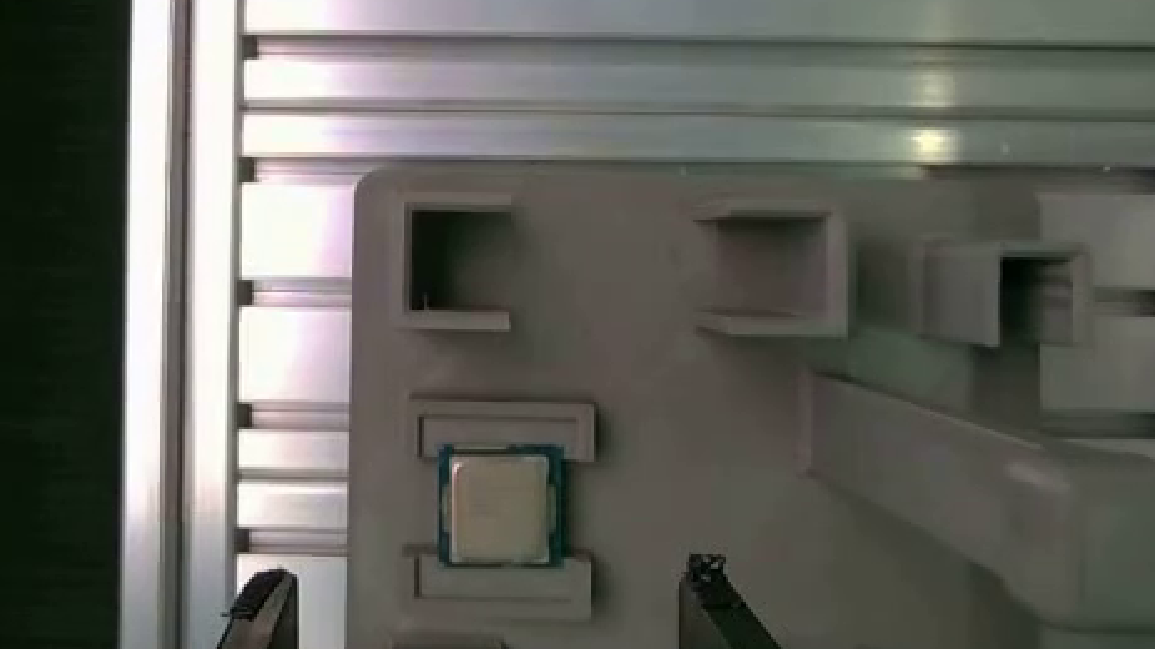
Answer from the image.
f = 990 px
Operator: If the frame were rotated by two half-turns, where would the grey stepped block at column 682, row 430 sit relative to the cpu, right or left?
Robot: right
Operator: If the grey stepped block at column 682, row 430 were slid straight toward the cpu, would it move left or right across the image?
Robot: left
